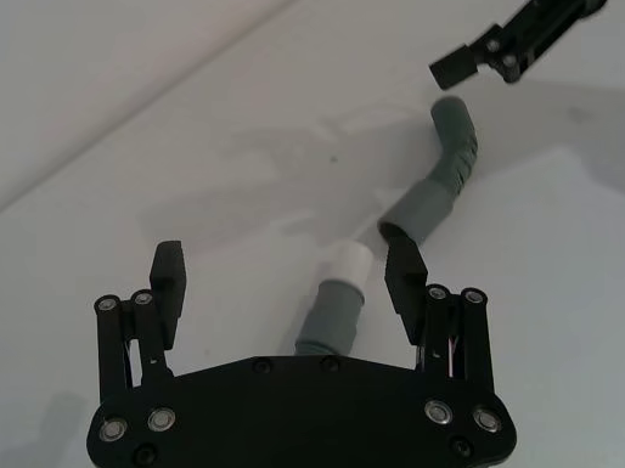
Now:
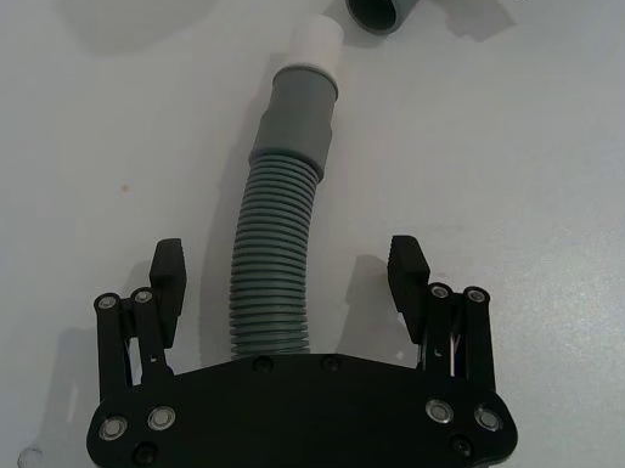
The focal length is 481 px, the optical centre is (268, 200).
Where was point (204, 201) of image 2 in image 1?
hidden
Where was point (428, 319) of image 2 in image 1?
on the gripper
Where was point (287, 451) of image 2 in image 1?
on the gripper
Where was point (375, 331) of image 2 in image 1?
out of view
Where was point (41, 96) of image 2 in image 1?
hidden
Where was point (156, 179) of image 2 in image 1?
hidden
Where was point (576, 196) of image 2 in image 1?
[572, 433]
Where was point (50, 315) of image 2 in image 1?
out of view
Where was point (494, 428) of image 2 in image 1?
on the gripper
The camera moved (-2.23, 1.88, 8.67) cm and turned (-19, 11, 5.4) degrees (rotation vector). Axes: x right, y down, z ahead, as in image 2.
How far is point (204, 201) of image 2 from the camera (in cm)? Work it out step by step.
In image 1: hidden, so can't triangulate
Depth by eye ≈ 19.5 cm
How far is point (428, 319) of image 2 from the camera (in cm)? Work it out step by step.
In image 1: it moves with the camera, so can't triangulate
Depth by eye ≈ 14.3 cm
